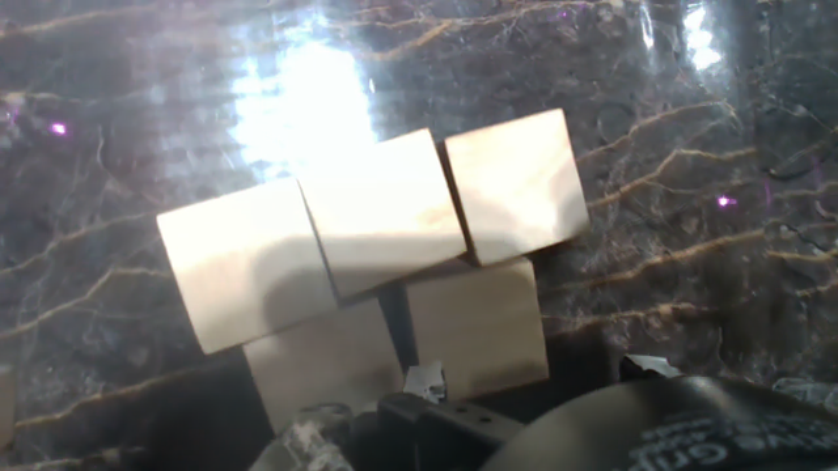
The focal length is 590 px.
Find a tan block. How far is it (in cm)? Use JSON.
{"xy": [475, 314], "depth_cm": 22.2}
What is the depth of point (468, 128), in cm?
26.6
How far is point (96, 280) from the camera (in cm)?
24.1
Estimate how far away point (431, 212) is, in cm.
21.5
